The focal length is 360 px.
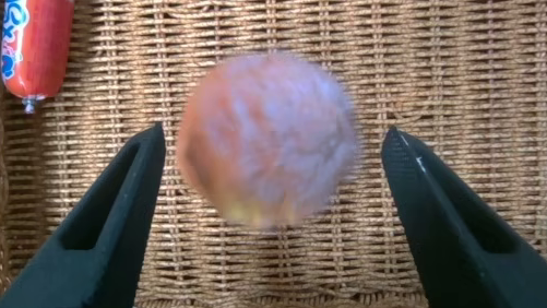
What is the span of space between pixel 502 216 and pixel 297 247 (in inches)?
4.39

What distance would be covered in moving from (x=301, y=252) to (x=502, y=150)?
0.121m

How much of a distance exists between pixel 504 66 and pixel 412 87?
2.00 inches

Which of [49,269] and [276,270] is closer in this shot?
[49,269]

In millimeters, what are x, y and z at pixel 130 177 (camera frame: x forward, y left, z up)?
(95, 39, -6)

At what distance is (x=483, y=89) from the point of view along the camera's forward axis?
197 mm

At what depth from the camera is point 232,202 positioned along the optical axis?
0.189m

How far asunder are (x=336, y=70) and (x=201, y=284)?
13.6 cm

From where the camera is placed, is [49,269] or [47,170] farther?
[47,170]

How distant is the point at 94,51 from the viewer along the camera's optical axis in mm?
184

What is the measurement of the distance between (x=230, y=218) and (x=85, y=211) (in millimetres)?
112

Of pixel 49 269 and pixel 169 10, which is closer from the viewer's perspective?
pixel 49 269

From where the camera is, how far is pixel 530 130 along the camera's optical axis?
0.199 meters

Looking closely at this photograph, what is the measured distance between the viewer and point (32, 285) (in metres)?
0.064

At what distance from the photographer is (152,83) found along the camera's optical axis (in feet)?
0.610

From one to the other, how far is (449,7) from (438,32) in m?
0.015

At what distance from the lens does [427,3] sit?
7.65 inches

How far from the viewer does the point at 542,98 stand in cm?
19.9

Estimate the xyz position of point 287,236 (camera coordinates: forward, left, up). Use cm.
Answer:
(19.2, -0.7, -4.4)

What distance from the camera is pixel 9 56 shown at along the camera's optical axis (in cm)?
15.4

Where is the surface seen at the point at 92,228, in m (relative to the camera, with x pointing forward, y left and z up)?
(0.081, 0.043, -0.018)
